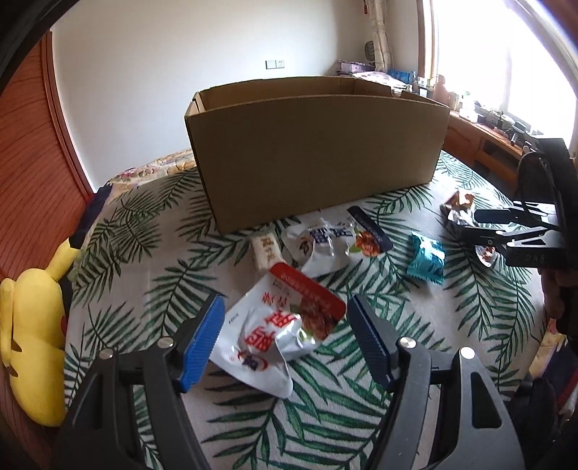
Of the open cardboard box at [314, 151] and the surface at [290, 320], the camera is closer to the surface at [290, 320].
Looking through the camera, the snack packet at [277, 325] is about 0.132 m away.
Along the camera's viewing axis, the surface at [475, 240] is 0.162 m out.
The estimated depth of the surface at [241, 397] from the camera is 0.111 m.
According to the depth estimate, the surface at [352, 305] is 0.105 m from the camera.
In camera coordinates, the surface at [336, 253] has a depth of 0.175 m.
